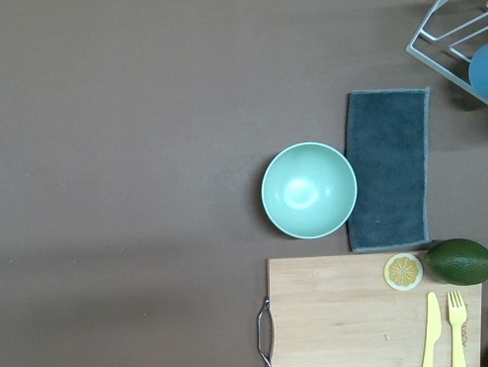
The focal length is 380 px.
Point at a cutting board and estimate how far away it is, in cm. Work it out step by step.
Location: (370, 328)
Edge pixels: (271, 332), (480, 325)
Size in the image = √((480 − 271)² + (332 − 325)²) = 209 px
Physical size ≈ 32.6 cm
Depth = focal length × physical size ÷ size in the image = 380 × 32.6 ÷ 209 = 59.3 cm
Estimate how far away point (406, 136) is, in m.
0.571
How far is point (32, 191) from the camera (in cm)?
58.2
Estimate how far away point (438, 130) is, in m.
0.573
